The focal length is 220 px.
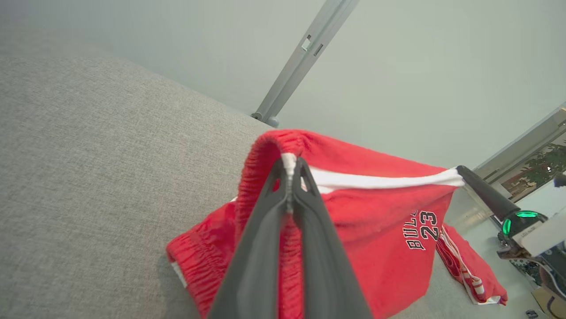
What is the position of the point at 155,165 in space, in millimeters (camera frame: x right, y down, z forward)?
(-113, 12, 187)

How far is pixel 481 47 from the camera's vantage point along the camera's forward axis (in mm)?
653

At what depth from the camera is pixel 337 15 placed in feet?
1.792

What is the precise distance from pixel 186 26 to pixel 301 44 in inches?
11.42

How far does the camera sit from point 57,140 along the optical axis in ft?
0.501

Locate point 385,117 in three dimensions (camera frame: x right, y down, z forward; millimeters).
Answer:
(363, -122, 774)

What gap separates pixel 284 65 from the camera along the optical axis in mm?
603

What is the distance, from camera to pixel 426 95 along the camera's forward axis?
74.0 cm

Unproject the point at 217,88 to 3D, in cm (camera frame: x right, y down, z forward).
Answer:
(-19.3, -18.0, 61.9)

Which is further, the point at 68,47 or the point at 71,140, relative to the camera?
the point at 68,47

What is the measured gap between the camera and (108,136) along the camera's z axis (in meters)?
0.180

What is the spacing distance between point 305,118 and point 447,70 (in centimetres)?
48.7

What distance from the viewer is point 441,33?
1.997ft

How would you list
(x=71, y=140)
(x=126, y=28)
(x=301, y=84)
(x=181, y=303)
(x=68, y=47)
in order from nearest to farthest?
1. (x=181, y=303)
2. (x=71, y=140)
3. (x=68, y=47)
4. (x=126, y=28)
5. (x=301, y=84)

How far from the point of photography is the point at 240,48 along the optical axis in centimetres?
55.9

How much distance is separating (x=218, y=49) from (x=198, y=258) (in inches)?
21.40

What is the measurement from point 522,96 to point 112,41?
1.385 metres

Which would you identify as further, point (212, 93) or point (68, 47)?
point (212, 93)

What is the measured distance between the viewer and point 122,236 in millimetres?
136

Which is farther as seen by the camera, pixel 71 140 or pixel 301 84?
pixel 301 84

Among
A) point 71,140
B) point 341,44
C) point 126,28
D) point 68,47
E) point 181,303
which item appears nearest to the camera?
point 181,303

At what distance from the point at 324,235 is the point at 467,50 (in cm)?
88.1

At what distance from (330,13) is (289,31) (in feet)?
0.365
